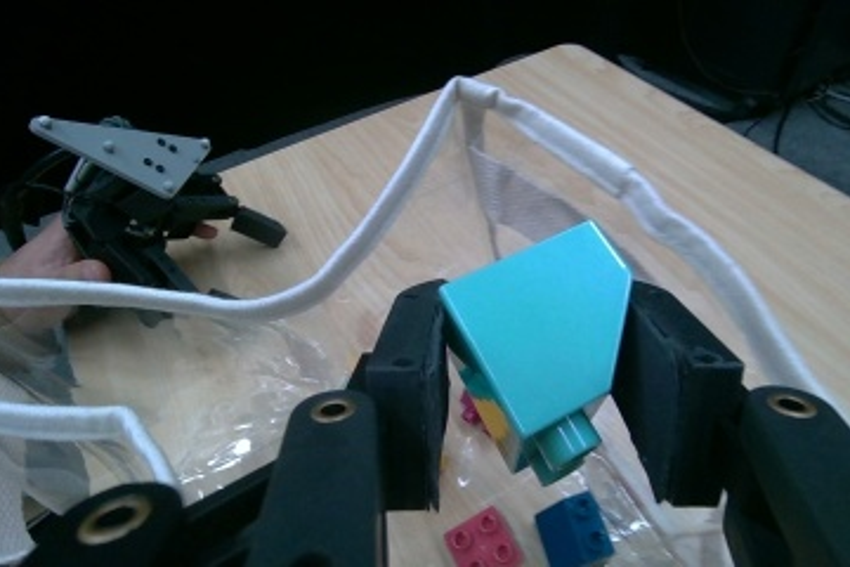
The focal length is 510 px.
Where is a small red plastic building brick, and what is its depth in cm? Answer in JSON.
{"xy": [480, 544], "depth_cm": 26.5}
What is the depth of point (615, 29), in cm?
155.1
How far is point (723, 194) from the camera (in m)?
0.450
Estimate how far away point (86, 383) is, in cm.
35.5
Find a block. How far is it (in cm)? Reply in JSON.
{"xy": [567, 523], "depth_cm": 25.3}
